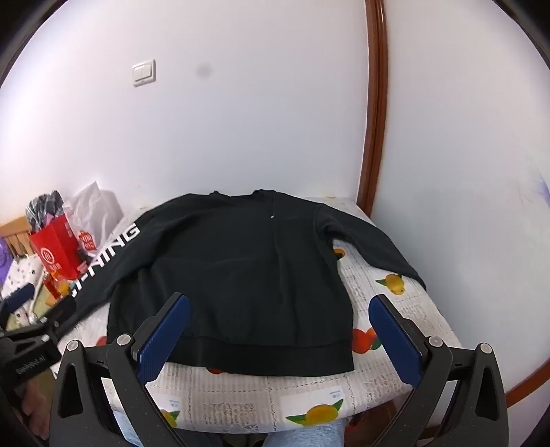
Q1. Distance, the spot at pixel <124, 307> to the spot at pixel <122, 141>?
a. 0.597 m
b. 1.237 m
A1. a. 0.597 m

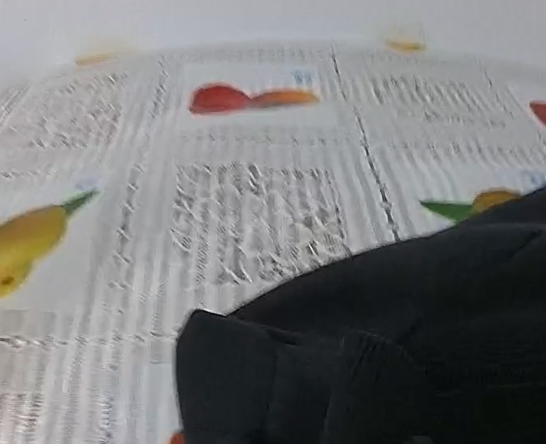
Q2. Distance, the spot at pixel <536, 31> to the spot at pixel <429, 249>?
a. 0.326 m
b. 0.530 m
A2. a. 0.326 m

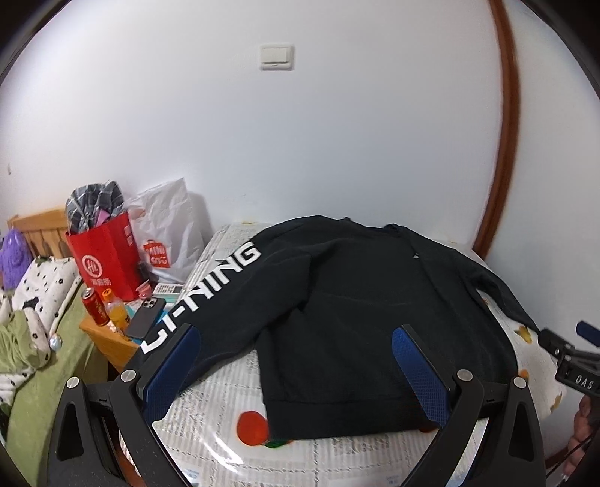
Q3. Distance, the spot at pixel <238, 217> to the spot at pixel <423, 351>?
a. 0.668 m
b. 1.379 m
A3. a. 0.668 m

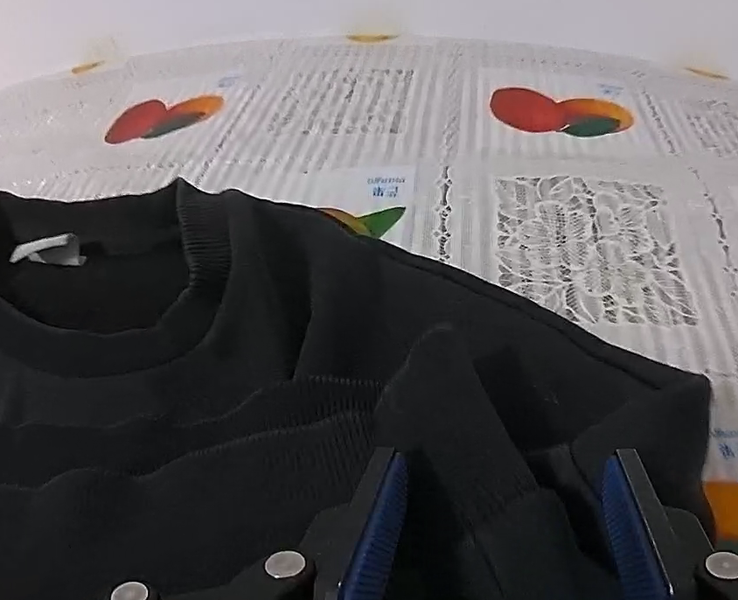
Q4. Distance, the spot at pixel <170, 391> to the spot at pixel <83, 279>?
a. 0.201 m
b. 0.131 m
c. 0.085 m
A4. c. 0.085 m

